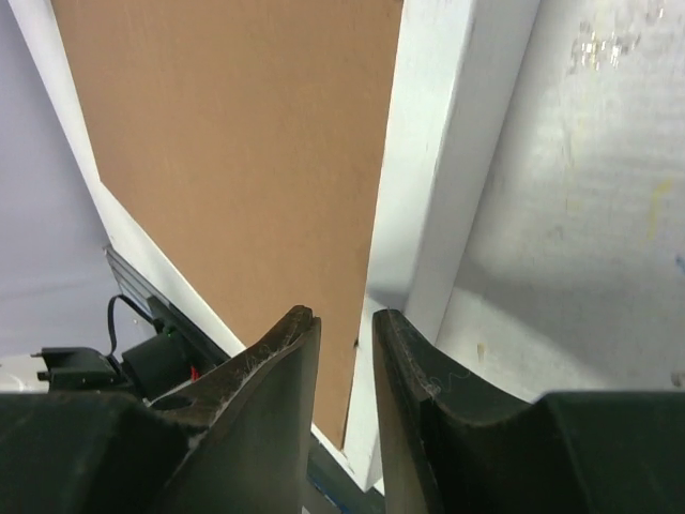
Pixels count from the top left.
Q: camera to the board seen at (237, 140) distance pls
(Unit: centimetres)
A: 19.0 cm
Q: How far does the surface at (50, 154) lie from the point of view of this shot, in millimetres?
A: 645 mm
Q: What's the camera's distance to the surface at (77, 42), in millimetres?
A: 303 mm
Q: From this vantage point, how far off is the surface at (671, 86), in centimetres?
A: 8.8 cm
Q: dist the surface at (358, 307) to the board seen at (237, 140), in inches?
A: 3.3 in
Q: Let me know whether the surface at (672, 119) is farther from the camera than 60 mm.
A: yep
